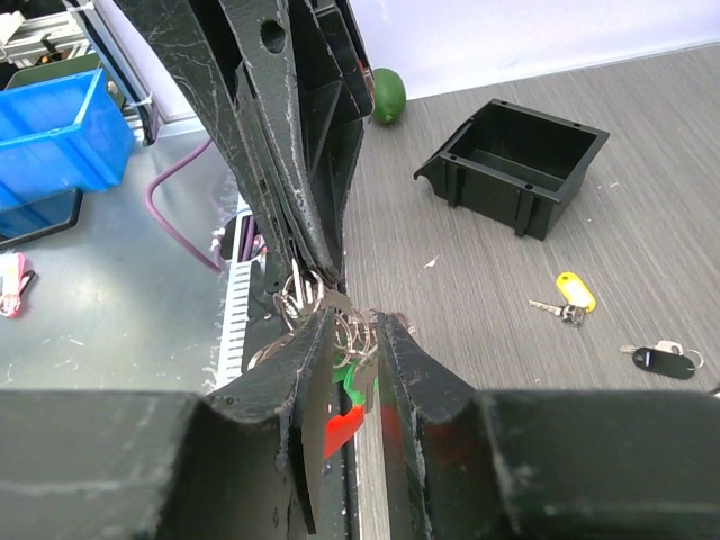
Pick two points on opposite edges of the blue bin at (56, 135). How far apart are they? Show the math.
True span ≈ 17.0 cm
Edges: (48, 81), (70, 188)
Span in the image = sqrt((70 - 48)^2 + (188 - 81)^2) = 109 px
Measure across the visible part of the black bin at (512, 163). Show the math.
True span ≈ 13.3 cm
Edges: (484, 215), (531, 109)
Span in the image = sqrt((531 - 484)^2 + (215 - 109)^2) = 116 px
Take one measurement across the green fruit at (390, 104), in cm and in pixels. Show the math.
True span ≈ 7.7 cm
Edges: (390, 69), (390, 124)
Span in the image = 124 - 69 = 55 px
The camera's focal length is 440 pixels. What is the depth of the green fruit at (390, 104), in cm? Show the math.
Depth = focal length * true span / span in the image = 440 * 7.7 / 55 = 61.6 cm
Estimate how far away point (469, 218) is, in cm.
52.8
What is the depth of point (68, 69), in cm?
77.2
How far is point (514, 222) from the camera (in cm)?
49.4
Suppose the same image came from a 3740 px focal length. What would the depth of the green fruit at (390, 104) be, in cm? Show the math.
Depth = focal length * true span / span in the image = 3740 * 7.7 / 55 = 523.6 cm
